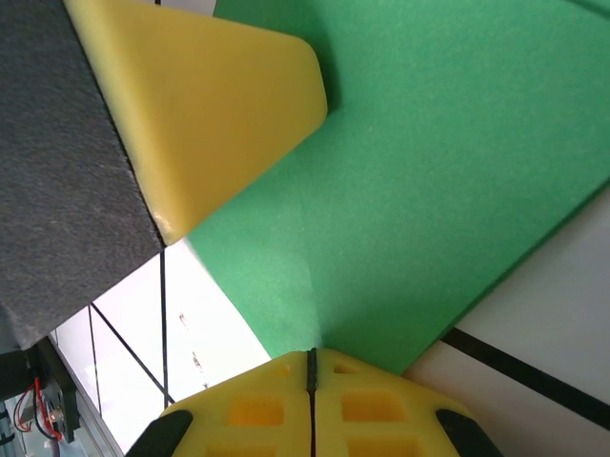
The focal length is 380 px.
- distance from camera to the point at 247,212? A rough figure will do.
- 0.10 meters.
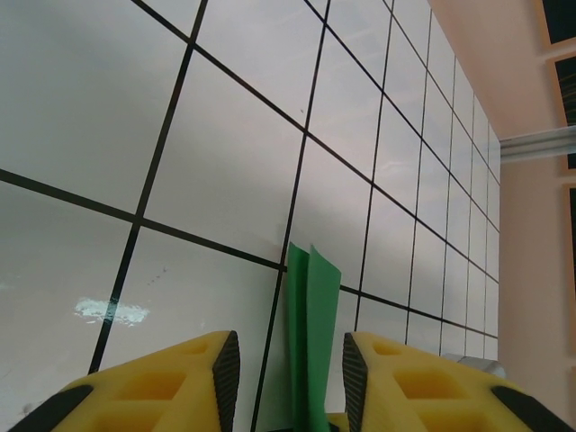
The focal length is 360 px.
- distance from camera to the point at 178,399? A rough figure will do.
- 0.06 meters.
